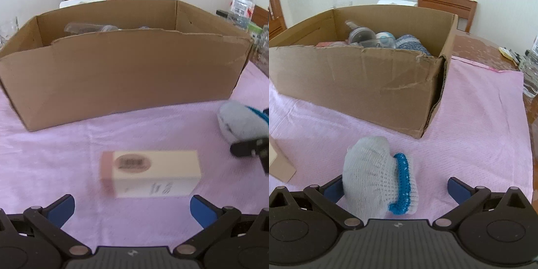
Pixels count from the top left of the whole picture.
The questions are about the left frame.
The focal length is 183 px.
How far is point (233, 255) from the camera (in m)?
0.051
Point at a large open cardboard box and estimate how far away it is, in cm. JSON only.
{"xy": [120, 69], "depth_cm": 16.0}
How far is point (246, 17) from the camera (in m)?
0.293
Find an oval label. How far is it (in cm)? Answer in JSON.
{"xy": [132, 163], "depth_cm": 13.3}
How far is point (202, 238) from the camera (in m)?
0.066
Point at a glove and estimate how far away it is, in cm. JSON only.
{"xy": [245, 122], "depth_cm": 17.3}
